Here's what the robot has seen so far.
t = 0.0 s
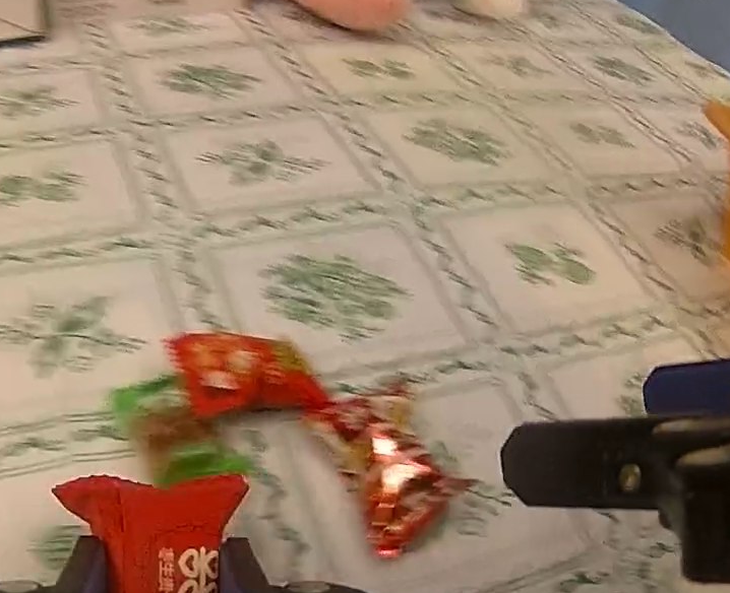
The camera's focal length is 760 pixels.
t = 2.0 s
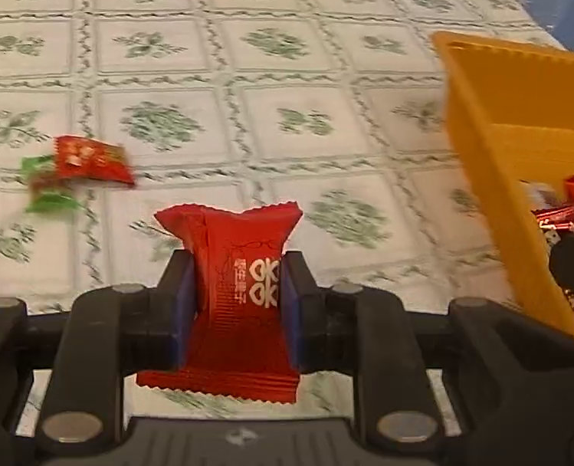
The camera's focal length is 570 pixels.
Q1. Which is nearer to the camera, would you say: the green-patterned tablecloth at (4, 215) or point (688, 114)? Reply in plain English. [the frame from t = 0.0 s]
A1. Between the green-patterned tablecloth at (4, 215) and point (688, 114), the one closer to the camera is the green-patterned tablecloth at (4, 215).

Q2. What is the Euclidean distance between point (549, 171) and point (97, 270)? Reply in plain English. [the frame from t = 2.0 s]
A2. As the crow flies, point (549, 171) to point (97, 270) is 348 mm.

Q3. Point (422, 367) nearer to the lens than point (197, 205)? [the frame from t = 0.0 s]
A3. Yes.

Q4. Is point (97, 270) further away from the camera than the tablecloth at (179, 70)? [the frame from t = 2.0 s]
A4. No.

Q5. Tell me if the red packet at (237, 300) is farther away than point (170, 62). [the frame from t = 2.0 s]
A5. No.

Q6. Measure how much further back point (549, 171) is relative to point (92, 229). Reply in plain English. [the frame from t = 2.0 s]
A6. Point (549, 171) is farther from the camera than point (92, 229) by 122 mm.

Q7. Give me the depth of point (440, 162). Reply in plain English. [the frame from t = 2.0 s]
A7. The scene depth at point (440, 162) is 408 mm.

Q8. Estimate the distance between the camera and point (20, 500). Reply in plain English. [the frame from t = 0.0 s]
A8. Point (20, 500) lies at roughly 195 mm from the camera.

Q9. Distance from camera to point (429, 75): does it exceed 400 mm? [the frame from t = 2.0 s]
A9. Yes.

